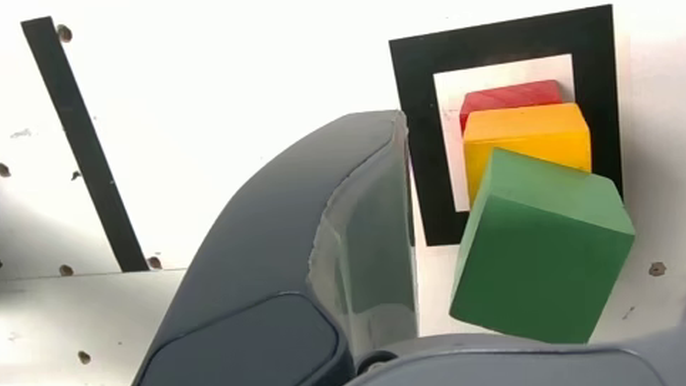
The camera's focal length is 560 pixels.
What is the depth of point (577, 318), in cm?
15.6
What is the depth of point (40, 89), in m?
0.30
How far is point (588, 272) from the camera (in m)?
0.15
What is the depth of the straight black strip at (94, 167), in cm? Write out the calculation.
Physical span ≈ 14.9 cm
Opposite edges: (35, 18), (135, 270)
Apparent span = √((135 − 35)² + (270 − 18)²) = 271 px
Distance = focal length × physical span / apparent span = 560 × 14.9 / 271 = 30.8 cm
